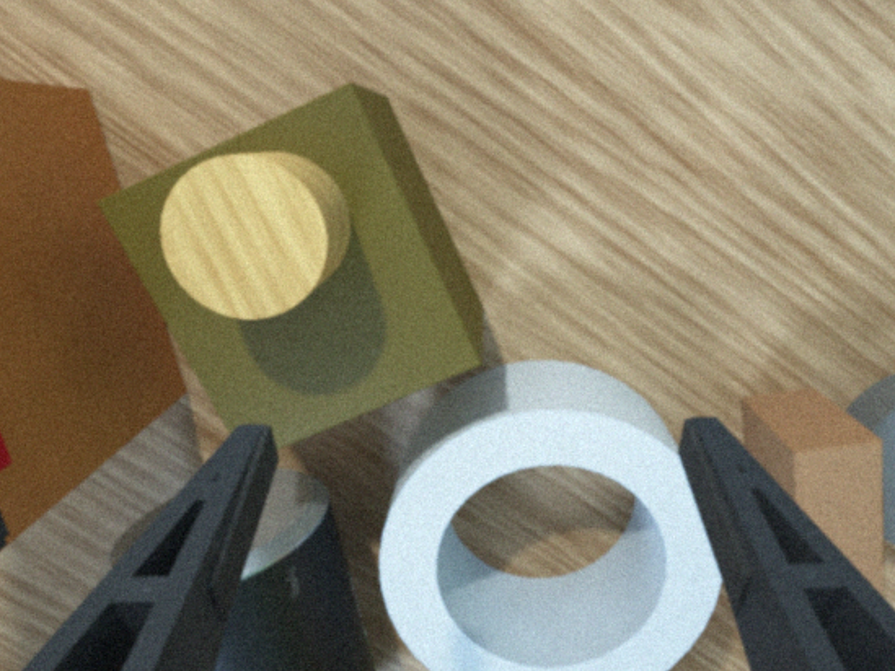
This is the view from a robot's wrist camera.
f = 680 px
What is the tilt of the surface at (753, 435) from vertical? 0°
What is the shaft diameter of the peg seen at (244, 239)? 37 millimetres
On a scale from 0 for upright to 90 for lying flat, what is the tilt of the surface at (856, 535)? 90°
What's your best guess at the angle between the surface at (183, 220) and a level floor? 0°
